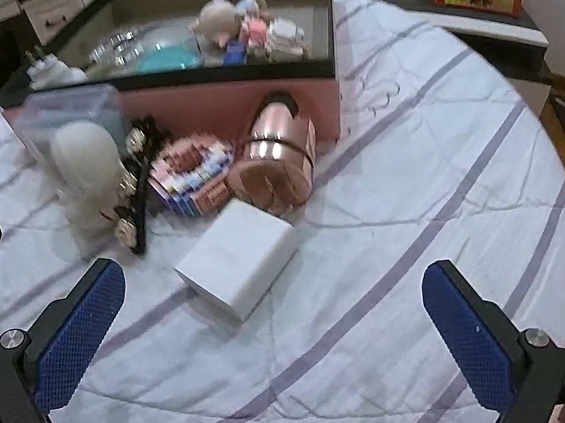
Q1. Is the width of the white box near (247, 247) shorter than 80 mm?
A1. yes

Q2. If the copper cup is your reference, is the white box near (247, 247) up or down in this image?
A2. down

